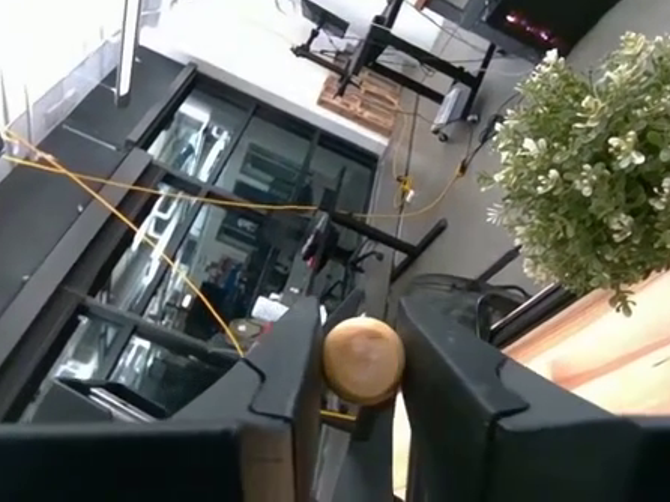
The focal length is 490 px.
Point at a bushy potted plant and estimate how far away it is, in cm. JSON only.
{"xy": [628, 142], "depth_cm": 27.6}
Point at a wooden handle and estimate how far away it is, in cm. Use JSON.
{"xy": [364, 358], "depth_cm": 9.0}
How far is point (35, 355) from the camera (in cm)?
310.9
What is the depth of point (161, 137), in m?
4.473
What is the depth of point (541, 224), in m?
0.334
